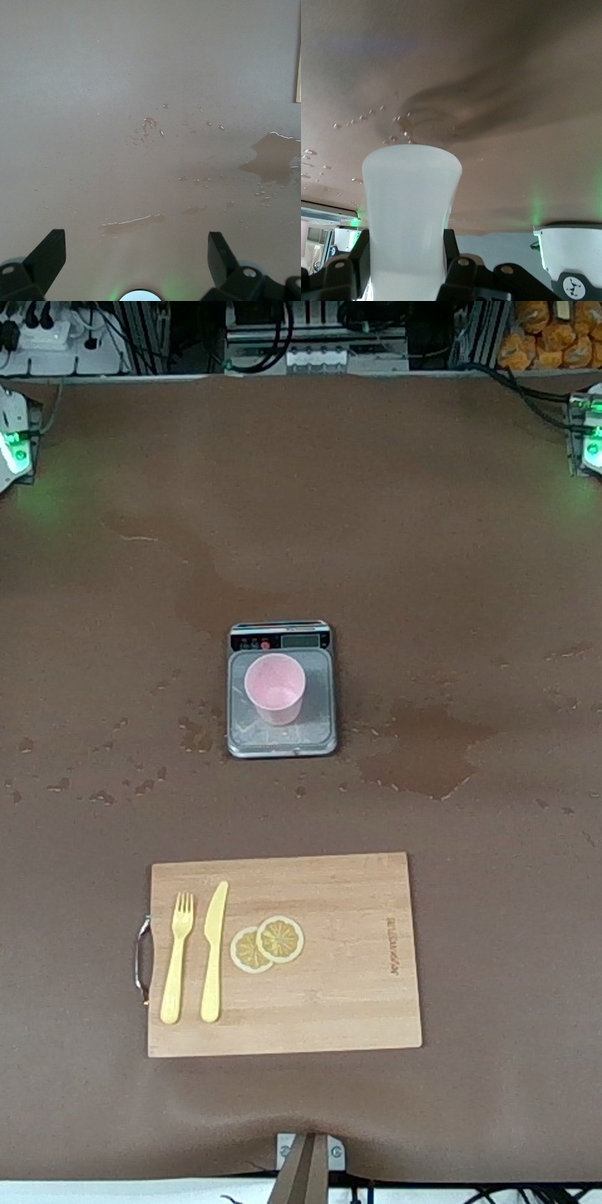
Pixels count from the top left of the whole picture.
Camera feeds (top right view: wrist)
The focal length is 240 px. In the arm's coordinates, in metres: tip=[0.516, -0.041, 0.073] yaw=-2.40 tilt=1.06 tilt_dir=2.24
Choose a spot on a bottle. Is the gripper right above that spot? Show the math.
Bottle: at (410, 207)
Spot straight below the gripper: (422, 135)
Offset right in the picture: about 0.001 m
Offset up in the picture: about 0.038 m (measured in the arm's xy plane; from this camera angle, the point appears below the landing spot)
Picture right, in the arm's axes = (cos(yaw), sin(yaw)) = (cos(-2.40), sin(-2.40)) = (-0.737, -0.675)
Picture up, in the arm's axes = (-sin(yaw), cos(yaw)) = (0.675, -0.737)
Move = offset right * picture right + offset up * picture up = 0.001 * (-0.737, -0.675) + 0.038 * (0.675, -0.737) = (0.025, -0.029) m
New position = tip + move = (0.516, -0.041) + (0.025, -0.029) = (0.541, -0.070) m
Distance to move = sqrt(0.025^2 + (-0.029)^2) = 0.038 m
Lined up (within 0.02 m)? 0.038 >= 0.02, so no
